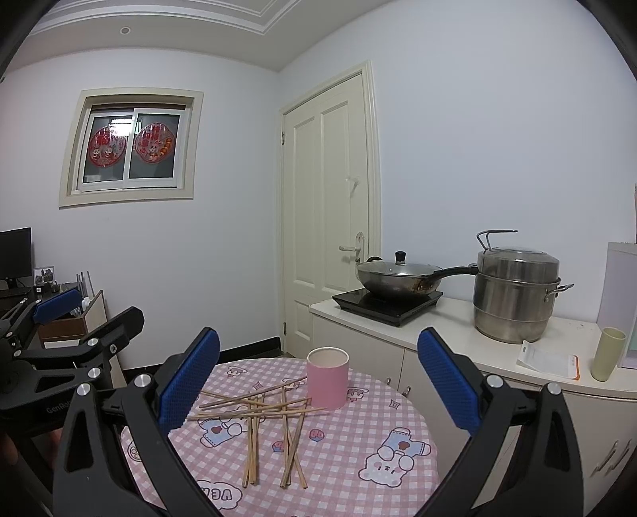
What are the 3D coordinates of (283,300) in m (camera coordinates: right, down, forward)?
(-0.276, 0.330, 1.963)

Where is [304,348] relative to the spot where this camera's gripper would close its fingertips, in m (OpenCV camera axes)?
(-0.101, 0.655, 1.680)

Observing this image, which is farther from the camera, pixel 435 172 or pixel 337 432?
pixel 435 172

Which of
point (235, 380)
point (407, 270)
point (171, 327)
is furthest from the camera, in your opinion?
point (171, 327)

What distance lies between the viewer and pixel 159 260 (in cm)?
141.3

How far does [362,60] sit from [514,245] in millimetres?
1313

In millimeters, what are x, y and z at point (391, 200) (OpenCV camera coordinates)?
(358, -286, 1136)

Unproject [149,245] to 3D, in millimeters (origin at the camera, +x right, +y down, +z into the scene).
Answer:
(-1114, -88, 1361)

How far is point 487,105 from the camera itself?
26.76 inches

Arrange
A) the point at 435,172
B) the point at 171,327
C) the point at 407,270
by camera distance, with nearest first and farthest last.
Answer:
the point at 407,270 → the point at 435,172 → the point at 171,327

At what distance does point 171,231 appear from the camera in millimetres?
1453

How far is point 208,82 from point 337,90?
3.427ft

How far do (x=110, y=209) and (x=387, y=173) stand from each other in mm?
1693

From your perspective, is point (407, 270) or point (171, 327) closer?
point (407, 270)

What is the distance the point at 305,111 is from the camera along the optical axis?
1.570 m

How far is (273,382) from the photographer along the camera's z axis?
514mm

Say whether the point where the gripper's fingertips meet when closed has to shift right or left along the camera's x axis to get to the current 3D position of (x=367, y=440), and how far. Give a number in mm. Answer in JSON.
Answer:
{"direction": "right", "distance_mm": 83}

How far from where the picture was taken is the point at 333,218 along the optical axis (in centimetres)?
145.6

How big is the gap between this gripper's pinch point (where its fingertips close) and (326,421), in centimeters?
36.8

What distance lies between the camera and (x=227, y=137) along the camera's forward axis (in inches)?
63.68

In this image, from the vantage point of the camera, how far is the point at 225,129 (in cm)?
160.1

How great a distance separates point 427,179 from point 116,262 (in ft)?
6.078

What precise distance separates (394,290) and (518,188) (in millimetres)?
632

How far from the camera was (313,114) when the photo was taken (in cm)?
151.3

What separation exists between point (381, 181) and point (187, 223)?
1.274 meters

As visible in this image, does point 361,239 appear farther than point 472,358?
Yes

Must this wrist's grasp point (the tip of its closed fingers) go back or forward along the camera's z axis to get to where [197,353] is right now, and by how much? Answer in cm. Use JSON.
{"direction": "back", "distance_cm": 4.1}
